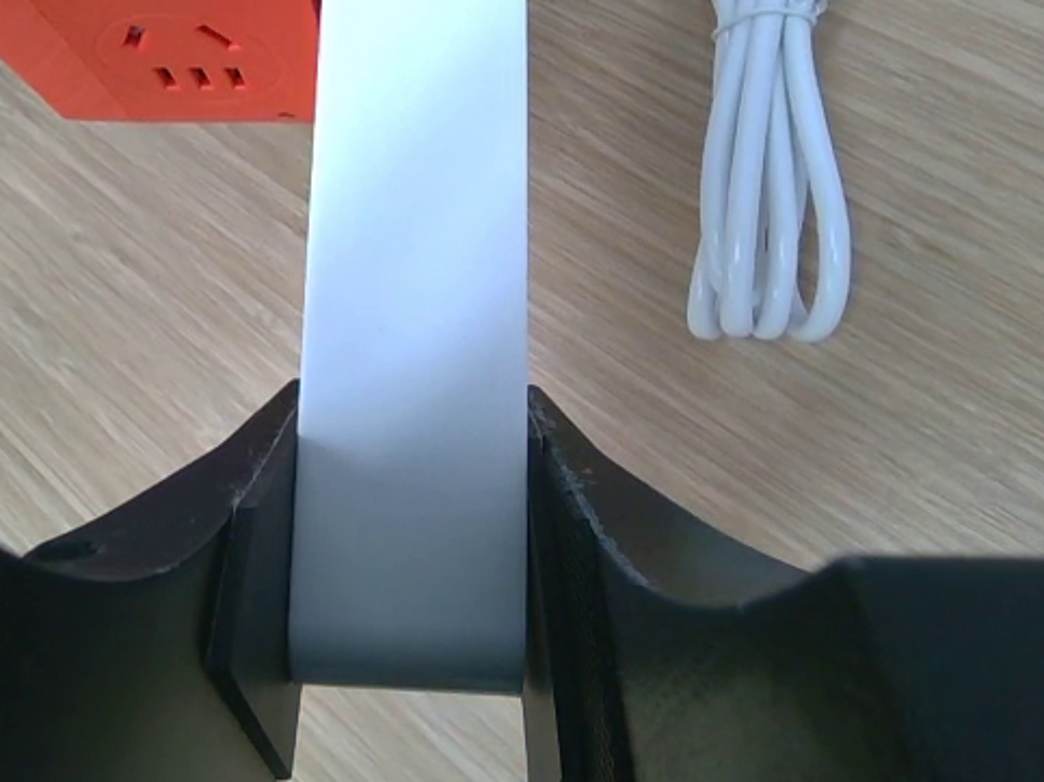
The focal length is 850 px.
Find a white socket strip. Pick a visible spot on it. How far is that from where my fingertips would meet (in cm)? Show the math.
Where the fingertips would meet: at (413, 410), depth ≈ 14.9 cm
White socket strip: at (416, 115), depth ≈ 12.3 cm
Forward = object depth - fingertip depth = 12.3 - 14.9 = -2.6 cm
Right of the fingertips ≈ 0.1 cm
Down from the fingertips ≈ -4.6 cm
Total distance = sqrt(forward^2 + right^2 + down^2) = sqrt((-2.6)^2 + 0.1^2 + (-4.6)^2) = 5.3 cm
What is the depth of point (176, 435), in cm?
31.8
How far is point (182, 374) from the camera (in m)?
0.319
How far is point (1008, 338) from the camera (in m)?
0.220
